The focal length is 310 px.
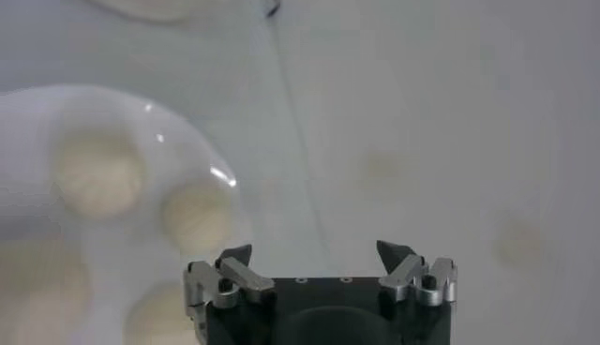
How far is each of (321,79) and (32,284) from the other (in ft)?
1.61

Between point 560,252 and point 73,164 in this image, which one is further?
point 560,252

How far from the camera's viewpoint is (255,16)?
58.4cm

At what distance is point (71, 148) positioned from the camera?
28.6cm

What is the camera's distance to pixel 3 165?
0.802 ft

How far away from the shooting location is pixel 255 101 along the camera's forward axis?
52.5 cm

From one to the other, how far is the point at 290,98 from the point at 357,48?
159mm

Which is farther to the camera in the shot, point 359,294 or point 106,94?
point 106,94

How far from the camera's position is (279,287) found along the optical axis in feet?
0.52

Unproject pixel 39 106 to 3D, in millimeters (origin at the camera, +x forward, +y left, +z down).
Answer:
(266, 228, -62)

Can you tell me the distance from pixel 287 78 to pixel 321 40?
0.321 feet

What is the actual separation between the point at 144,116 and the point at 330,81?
33.4cm

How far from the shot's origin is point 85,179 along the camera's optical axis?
0.29 meters

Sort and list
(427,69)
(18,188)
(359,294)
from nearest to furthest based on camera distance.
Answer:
(359,294) < (18,188) < (427,69)

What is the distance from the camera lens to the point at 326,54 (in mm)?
560

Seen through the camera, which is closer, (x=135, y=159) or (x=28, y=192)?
(x=28, y=192)

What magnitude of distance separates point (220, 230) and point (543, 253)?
0.43m

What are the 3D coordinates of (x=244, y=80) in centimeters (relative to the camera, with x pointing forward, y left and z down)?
(51.6, 9.7, -16.4)

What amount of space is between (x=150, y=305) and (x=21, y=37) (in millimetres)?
280

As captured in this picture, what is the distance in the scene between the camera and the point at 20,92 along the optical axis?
25.4 centimetres

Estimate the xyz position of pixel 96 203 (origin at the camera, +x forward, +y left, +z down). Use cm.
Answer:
(29.5, 19.9, 2.5)

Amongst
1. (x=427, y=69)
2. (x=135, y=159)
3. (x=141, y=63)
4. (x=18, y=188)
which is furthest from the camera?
(x=427, y=69)

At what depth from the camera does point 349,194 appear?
567 millimetres
